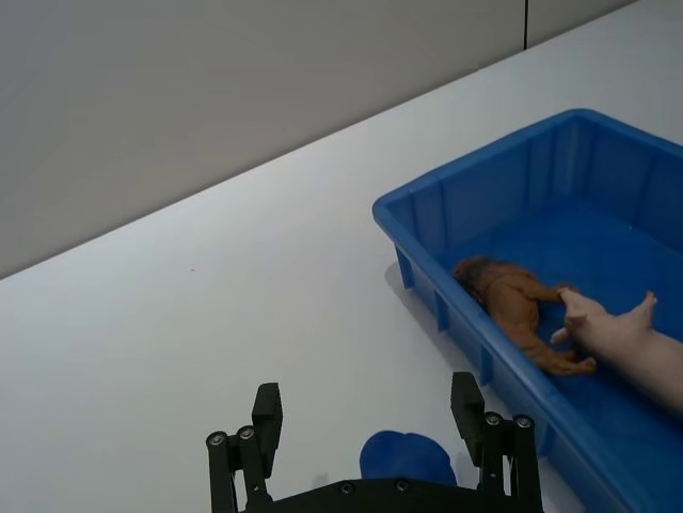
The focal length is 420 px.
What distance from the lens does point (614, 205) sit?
30.3cm

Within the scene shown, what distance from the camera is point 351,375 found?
271 millimetres

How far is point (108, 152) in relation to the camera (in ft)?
1.399

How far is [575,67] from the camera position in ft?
1.642

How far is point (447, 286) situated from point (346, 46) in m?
0.364

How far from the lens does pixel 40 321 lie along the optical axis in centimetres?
37.0

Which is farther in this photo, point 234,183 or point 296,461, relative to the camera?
point 234,183

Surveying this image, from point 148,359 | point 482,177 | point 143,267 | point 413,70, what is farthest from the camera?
point 413,70

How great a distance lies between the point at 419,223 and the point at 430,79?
328mm

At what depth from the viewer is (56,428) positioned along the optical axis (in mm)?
284

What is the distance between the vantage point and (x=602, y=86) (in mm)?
458

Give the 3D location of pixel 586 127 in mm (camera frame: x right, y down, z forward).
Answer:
(172, -86, 294)

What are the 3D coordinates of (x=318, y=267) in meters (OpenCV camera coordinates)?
(-0.020, 0.014, 0.348)

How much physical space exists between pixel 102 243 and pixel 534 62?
0.558 metres

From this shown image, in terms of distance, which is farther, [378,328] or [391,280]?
[391,280]

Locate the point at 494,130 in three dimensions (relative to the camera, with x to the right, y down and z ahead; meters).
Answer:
(0.157, -0.124, 0.434)

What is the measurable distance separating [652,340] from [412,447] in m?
0.131

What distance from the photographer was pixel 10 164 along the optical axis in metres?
0.395

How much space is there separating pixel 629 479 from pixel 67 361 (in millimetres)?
364

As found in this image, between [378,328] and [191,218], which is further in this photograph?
[191,218]

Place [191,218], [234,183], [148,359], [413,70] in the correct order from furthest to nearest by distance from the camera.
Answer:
[413,70]
[234,183]
[191,218]
[148,359]

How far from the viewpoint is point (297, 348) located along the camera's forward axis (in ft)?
0.963

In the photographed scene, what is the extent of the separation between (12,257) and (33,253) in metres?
0.019
